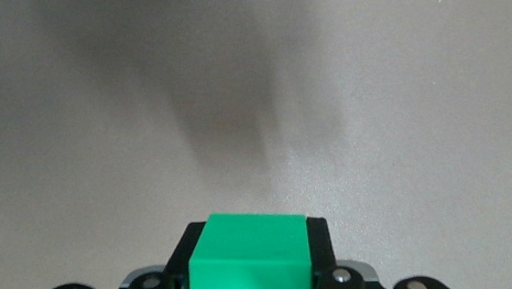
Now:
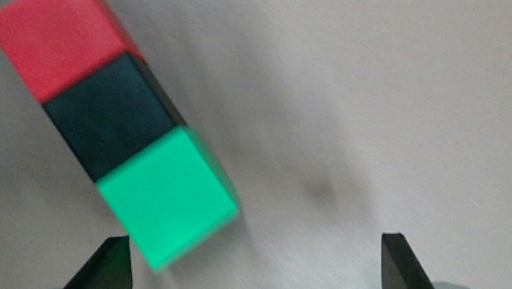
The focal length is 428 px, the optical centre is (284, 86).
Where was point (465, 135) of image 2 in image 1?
out of view
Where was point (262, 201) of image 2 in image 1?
out of view
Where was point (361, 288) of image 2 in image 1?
[330, 41]
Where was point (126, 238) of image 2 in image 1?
on the gripper
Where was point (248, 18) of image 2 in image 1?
out of view
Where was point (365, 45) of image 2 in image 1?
out of view
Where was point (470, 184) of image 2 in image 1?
out of view
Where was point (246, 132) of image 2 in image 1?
out of view
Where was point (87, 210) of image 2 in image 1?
out of view
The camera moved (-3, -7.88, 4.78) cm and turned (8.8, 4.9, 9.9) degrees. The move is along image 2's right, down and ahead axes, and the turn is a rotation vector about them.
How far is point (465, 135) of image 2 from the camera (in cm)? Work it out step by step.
Same point in image 1: out of view, so can't triangulate
Depth ~ 19.8 cm
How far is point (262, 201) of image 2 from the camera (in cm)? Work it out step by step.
Same point in image 1: out of view, so can't triangulate
Depth ~ 18.5 cm
